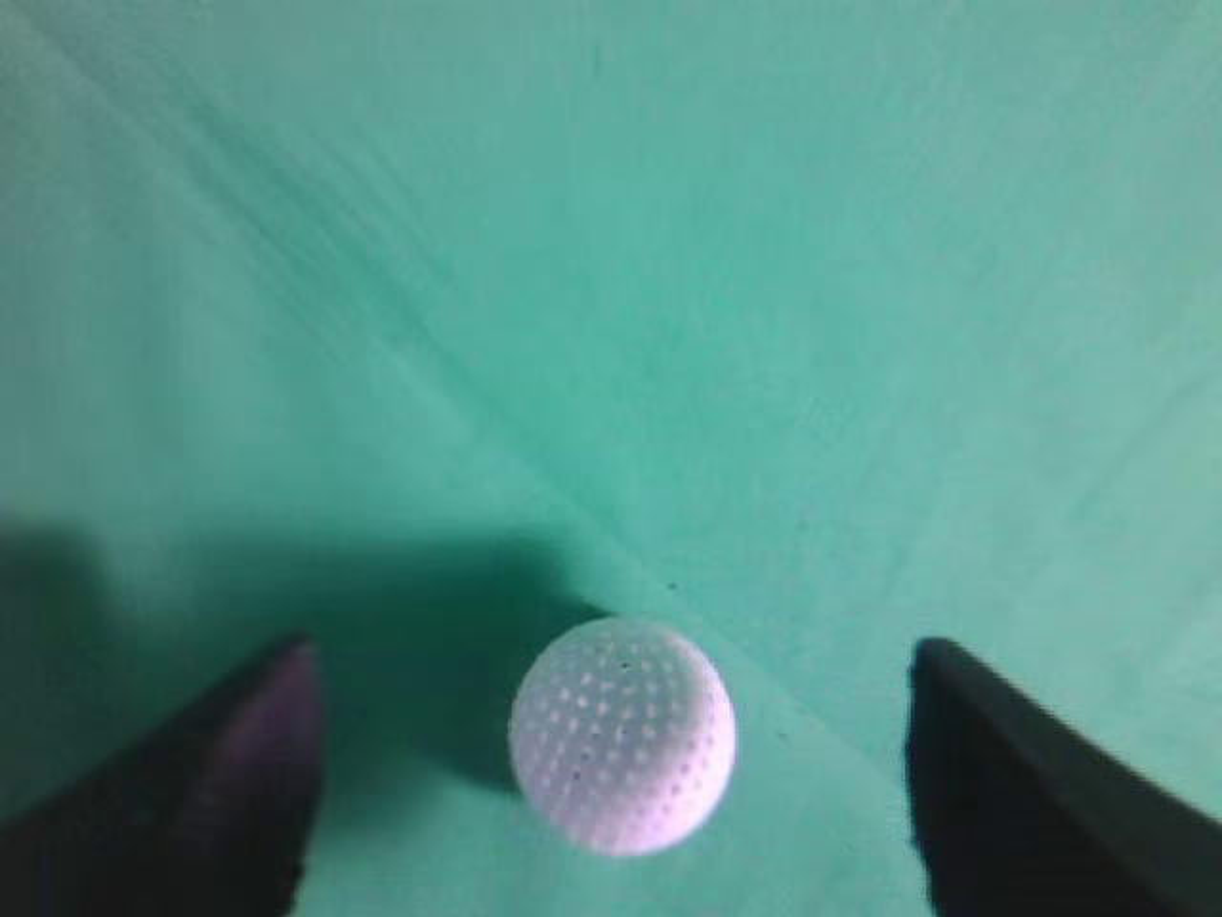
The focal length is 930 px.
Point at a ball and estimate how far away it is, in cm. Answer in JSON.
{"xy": [621, 726], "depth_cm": 15.8}
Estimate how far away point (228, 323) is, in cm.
19.9
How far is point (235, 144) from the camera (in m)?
0.197
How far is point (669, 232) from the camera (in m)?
0.193
